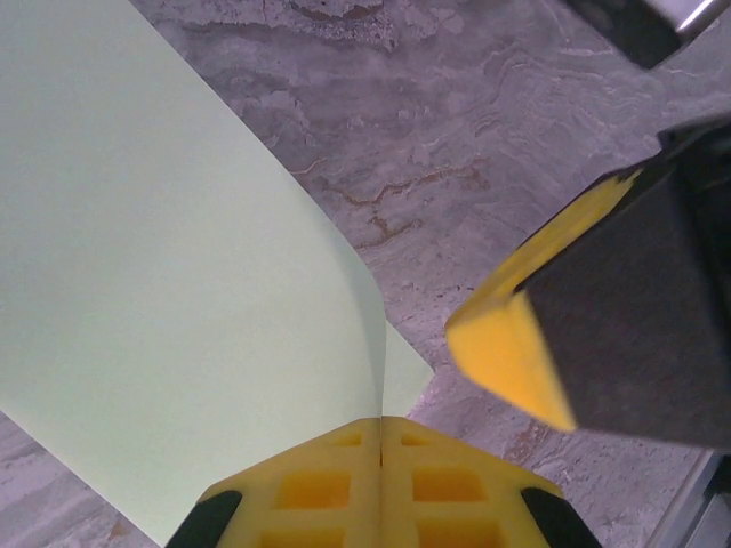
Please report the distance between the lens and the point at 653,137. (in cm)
~25 cm
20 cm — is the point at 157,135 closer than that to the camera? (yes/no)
yes
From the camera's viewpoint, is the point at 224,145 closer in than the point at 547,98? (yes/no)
yes
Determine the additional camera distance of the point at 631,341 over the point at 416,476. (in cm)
~2 cm
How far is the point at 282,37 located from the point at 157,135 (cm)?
~6 cm
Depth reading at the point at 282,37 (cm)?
~17 cm
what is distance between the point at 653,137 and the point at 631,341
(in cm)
~21 cm
